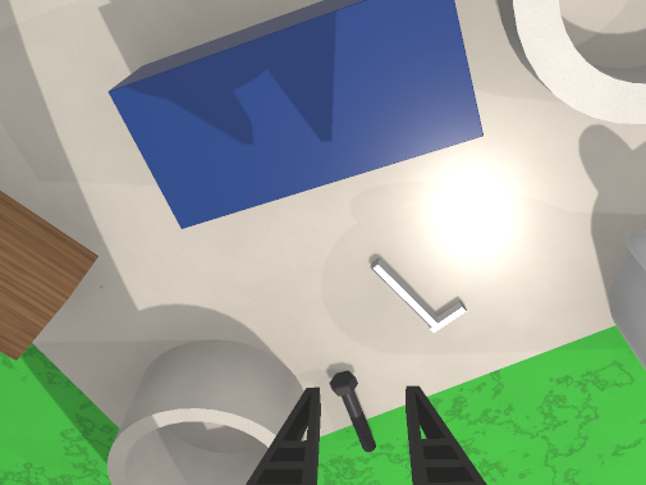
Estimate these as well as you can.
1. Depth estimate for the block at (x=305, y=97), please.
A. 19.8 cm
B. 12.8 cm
A
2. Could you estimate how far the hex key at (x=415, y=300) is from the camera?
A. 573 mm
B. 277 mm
B
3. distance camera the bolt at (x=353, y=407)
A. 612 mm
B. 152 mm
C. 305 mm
C
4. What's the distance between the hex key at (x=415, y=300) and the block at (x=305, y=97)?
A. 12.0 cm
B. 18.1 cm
A
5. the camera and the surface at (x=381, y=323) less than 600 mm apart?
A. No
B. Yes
B
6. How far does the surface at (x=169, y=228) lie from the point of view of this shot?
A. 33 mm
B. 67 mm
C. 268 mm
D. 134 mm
C
